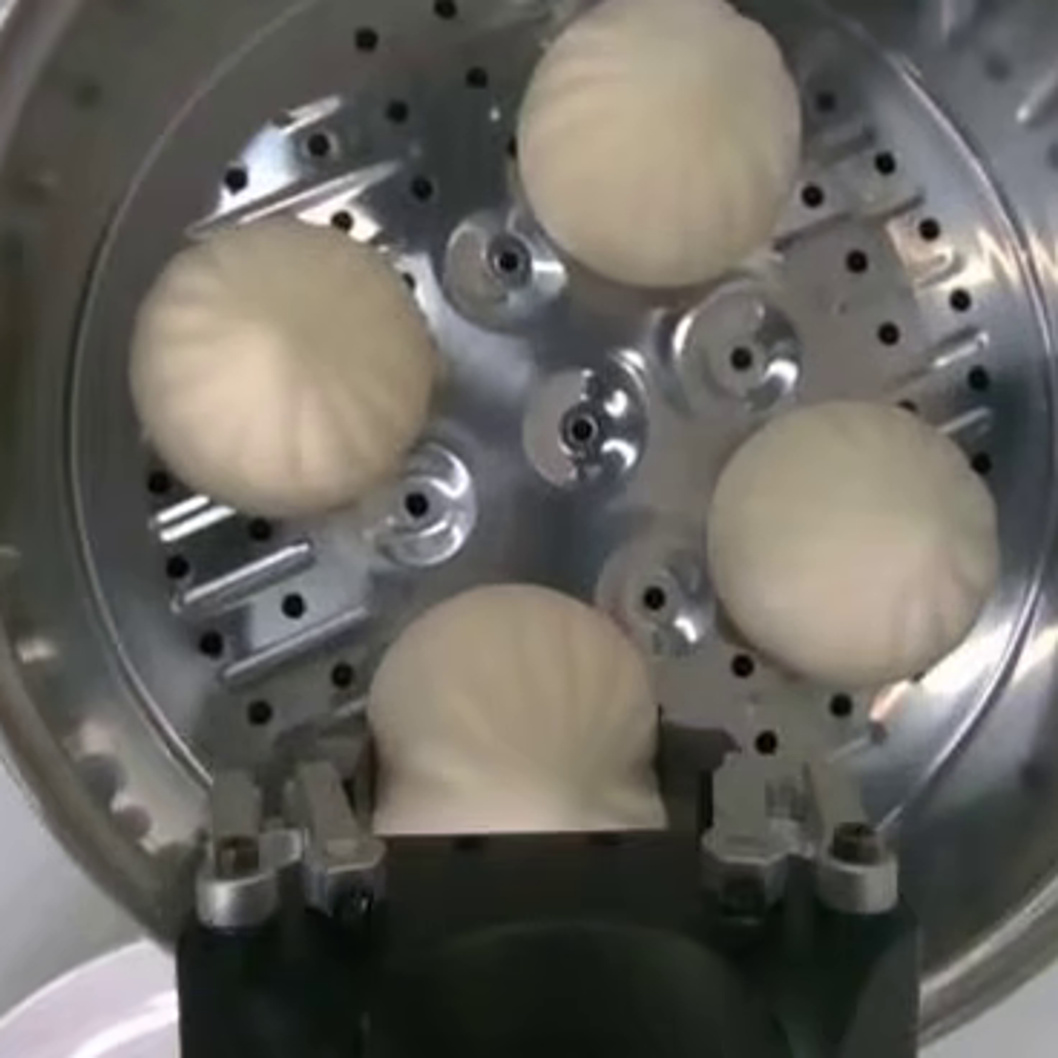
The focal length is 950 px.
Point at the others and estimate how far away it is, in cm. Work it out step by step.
Location: (283, 366)
Edges: (141, 304), (418, 430)
Size in the image = sqrt((418 - 141)**2 + (430 - 304)**2) = 304 px
True size ~ 7.3 cm
Distance = focal length * true size / size in the image = 950 * 7.3 / 304 = 22.8 cm
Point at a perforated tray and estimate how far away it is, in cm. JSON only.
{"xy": [576, 432], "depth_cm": 26.6}
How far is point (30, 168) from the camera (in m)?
0.209
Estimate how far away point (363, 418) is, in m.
0.228
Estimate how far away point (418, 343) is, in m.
0.240
